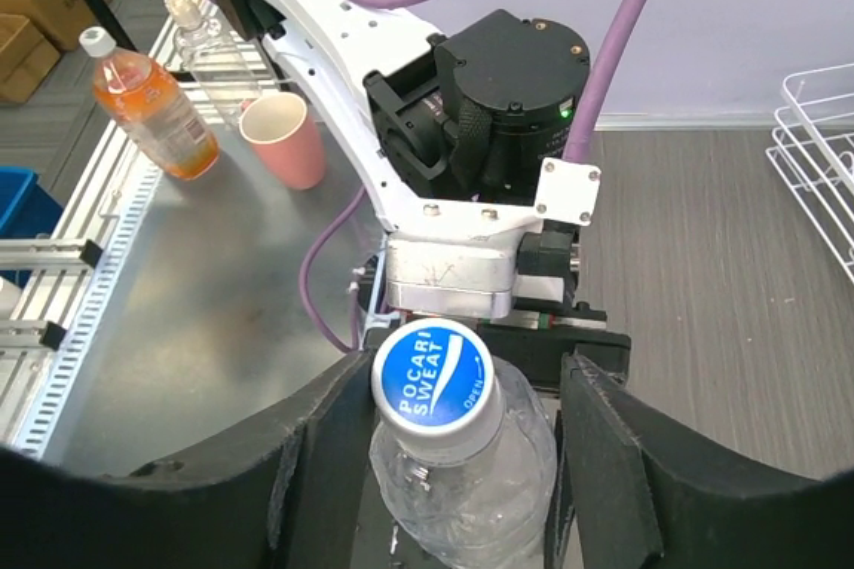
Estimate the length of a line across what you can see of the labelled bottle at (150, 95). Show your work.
True size ≈ 8.7 cm
Opposite edges: (118, 124), (171, 77)
Apparent size = √((171 − 118)² + (124 − 77)²) = 71 px
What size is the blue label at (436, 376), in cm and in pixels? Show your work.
True size ≈ 2.4 cm
Opposite edges: (382, 376), (484, 376)
Apparent size = 484 − 382 = 102 px
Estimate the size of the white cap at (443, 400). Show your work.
True size ≈ 3.6 cm
Opposite edges: (406, 326), (471, 455)
Apparent size = √((471 − 406)² + (455 − 326)²) = 144 px
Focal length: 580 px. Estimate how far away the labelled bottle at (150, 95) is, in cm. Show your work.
Distance = focal length × true size ÷ apparent size = 580 × 8.7 ÷ 71 = 71.1 cm
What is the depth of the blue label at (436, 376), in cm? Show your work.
Distance = focal length × true size ÷ apparent size = 580 × 2.4 ÷ 102 = 13.6 cm
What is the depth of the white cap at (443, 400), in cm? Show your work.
Distance = focal length × true size ÷ apparent size = 580 × 3.6 ÷ 144 = 14.5 cm
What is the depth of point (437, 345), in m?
0.138
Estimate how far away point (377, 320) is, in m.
0.654
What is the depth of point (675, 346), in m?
0.608
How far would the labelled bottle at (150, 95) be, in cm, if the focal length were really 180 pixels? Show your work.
Distance = focal length × true size ÷ apparent size = 180 × 8.7 ÷ 71 = 22.1 cm
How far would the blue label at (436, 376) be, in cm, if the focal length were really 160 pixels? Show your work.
Distance = focal length × true size ÷ apparent size = 160 × 2.4 ÷ 102 = 3.8 cm
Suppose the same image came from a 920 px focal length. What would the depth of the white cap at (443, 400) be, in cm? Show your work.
Distance = focal length × true size ÷ apparent size = 920 × 3.6 ÷ 144 = 23.0 cm
